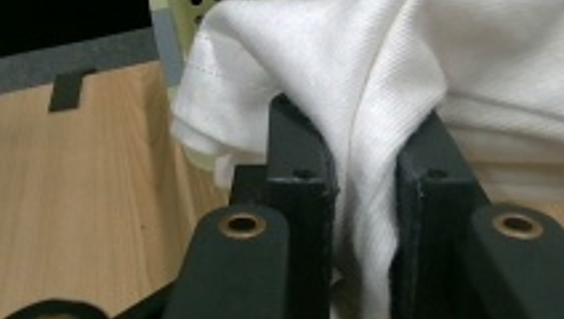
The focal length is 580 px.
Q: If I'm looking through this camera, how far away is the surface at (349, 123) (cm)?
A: Close to 9.2 cm.
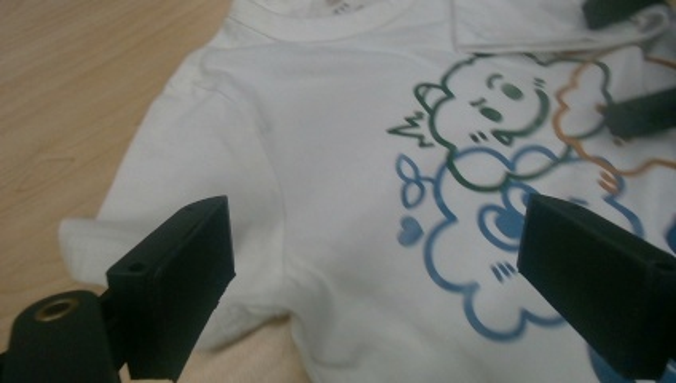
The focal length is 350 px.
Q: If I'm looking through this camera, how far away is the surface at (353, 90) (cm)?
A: Close to 21.2 cm.
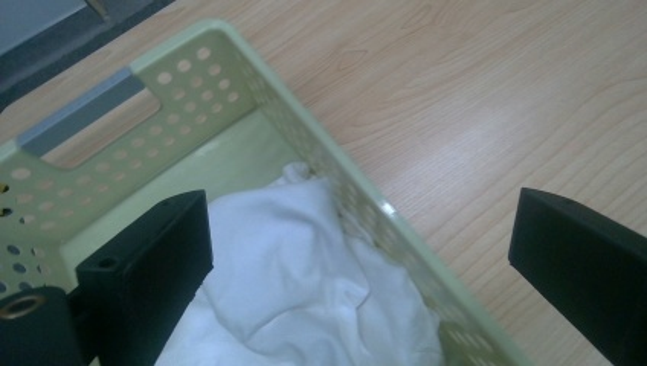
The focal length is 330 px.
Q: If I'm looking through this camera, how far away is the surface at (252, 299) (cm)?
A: Close to 19.1 cm.
